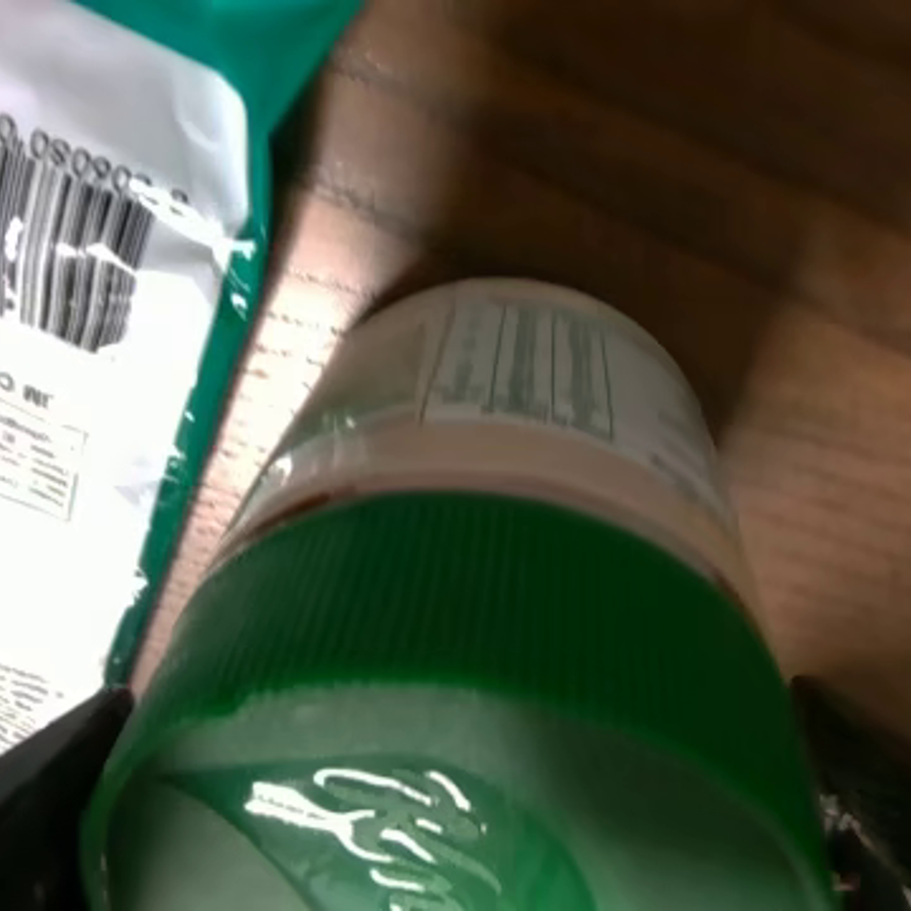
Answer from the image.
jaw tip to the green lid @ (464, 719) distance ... 3.7 cm
